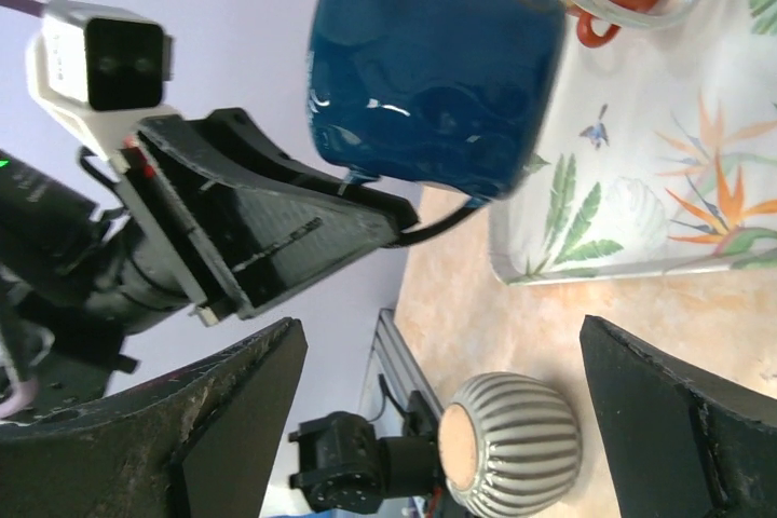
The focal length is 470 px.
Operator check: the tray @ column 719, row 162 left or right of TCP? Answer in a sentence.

The tray @ column 719, row 162 lies to the gripper's right.

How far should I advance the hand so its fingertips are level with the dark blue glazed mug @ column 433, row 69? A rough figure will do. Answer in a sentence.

The approach-axis offset between the TCP and the dark blue glazed mug @ column 433, row 69 is 0.07 m.

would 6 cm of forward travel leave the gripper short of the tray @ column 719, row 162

yes

